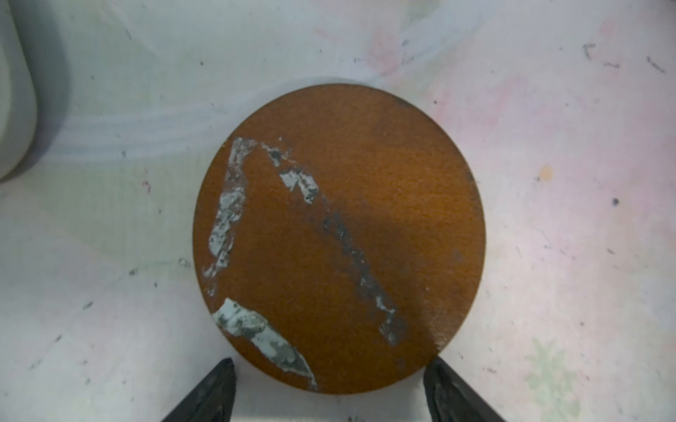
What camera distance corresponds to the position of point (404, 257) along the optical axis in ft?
0.302

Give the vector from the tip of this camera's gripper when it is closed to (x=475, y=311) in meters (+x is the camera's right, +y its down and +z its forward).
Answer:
(0.061, -0.019, 0.005)

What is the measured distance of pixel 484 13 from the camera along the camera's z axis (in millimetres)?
102

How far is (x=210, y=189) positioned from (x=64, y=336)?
8.0 cm

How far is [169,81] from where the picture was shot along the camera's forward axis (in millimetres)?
98

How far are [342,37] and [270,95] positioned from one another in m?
0.038

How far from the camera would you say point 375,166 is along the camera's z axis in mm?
96

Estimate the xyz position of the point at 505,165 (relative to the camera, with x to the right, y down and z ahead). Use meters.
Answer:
(0.075, -0.025, 0.101)

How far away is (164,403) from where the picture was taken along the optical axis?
0.307 ft

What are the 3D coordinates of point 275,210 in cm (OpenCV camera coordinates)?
(-2.2, -0.7, 9.4)

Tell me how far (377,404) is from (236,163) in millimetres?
106

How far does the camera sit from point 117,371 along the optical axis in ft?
0.308

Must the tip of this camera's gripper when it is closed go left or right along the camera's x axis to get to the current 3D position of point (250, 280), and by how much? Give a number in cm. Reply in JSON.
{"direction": "left", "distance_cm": 2.9}

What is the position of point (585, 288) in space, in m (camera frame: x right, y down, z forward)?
(0.109, 0.024, 0.101)

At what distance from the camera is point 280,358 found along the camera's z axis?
0.283 feet

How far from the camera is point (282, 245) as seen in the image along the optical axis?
3.64 inches

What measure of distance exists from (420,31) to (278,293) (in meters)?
0.117

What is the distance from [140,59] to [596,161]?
0.644 ft

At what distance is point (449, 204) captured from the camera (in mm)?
93

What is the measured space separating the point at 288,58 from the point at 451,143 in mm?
75

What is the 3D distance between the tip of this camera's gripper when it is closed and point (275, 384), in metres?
0.022
